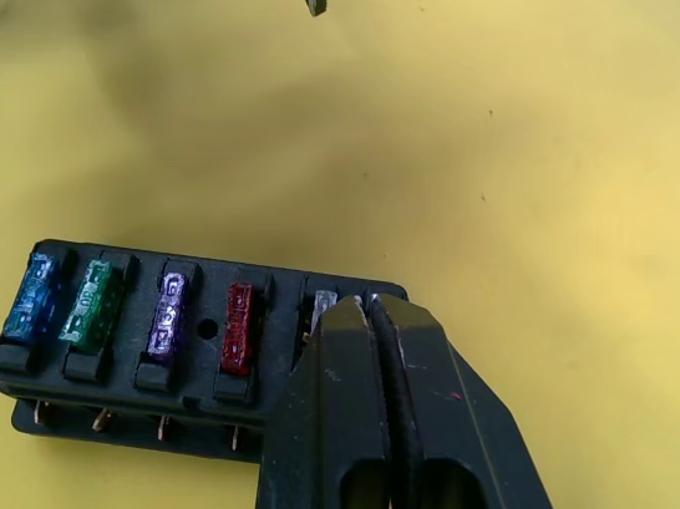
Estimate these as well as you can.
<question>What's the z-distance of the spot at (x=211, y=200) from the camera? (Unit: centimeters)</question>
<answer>About 15.1 cm from the camera.</answer>
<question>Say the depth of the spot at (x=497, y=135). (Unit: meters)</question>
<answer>I'd say 0.166 m.</answer>
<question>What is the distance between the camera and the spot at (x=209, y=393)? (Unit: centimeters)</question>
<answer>Close to 10.4 cm.</answer>
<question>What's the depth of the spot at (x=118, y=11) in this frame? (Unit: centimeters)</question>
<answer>Approximately 18.6 cm.</answer>
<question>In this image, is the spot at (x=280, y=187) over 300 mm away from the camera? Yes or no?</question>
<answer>no</answer>
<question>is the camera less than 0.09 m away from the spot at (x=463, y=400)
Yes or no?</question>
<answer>yes</answer>
